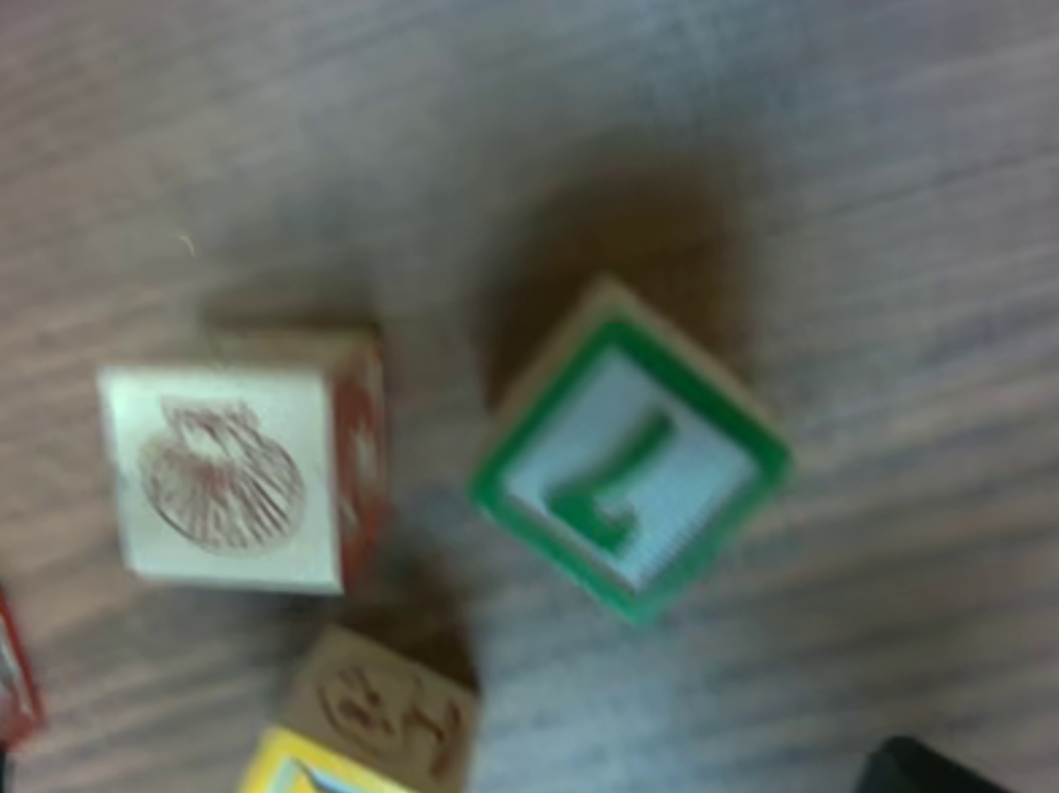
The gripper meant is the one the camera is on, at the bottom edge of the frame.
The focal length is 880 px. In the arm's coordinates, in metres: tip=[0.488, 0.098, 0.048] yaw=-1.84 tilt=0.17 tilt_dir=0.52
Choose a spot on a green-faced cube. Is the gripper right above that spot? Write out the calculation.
Green-faced cube: pixel (638, 458)
Spot straight below the gripper: (494, 570)
Gap right in the picture ~ 0.018 m
Gap up in the picture ~ 0.031 m
Picture right, in the arm's axes = (cos(yaw), sin(yaw)) = (cos(-1.84), sin(-1.84)) = (-0.266, -0.964)
Picture up, in the arm's axes = (-sin(yaw), cos(yaw)) = (0.964, -0.266)
Move = gap right * picture right + gap up * picture up = 0.018 * (-0.266, -0.964) + 0.031 * (0.964, -0.266) = (0.025, -0.026) m
New position = tip + move = (0.488, 0.098) + (0.025, -0.026) = (0.513, 0.072) m
Length of the move = sqrt(0.025**2 + (-0.026)**2) = 0.036 m
Lined up (within 0.02 m)? 0.036 >= 0.02, so no
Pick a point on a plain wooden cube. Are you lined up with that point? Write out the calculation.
Plain wooden cube: pixel (243, 426)
Spot straight below the gripper: (494, 570)
Gap right in the picture ~ -0.031 m
Gap up in the picture ~ 0.032 m
Picture right, in the arm's axes = (cos(yaw), sin(yaw)) = (cos(-1.84), sin(-1.84)) = (-0.266, -0.964)
Picture up, in the arm's axes = (-sin(yaw), cos(yaw)) = (0.964, -0.266)
Move = gap right * picture right + gap up * picture up = -0.031 * (-0.266, -0.964) + 0.032 * (0.964, -0.266) = (0.039, 0.021) m
New position = tip + move = (0.488, 0.098) + (0.039, 0.021) = (0.527, 0.119) m
Length of the move = sqrt(0.039**2 + 0.021**2) = 0.044 m
Lined up (within 0.02 m)? 0.044 >= 0.02, so no
